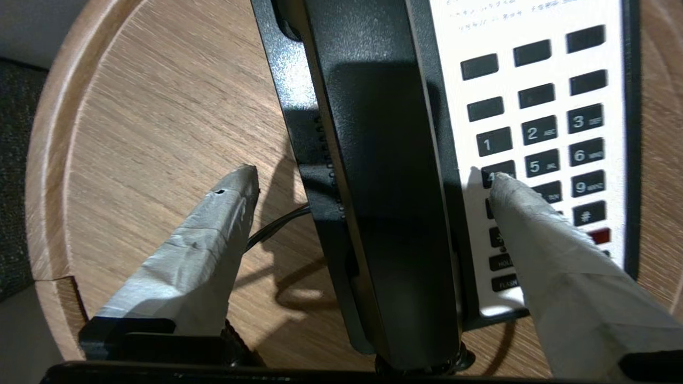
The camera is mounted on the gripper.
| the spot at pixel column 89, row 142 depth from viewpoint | 18.8 cm. |
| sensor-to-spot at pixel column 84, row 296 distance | 20.3 cm. |
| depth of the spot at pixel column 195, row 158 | 19.3 cm. |
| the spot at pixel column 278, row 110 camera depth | 18.8 cm. |
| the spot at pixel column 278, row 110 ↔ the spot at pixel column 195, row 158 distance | 5.4 cm. |
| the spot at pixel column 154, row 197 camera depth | 19.6 cm. |
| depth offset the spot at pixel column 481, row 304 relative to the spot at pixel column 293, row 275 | -3.7 cm. |
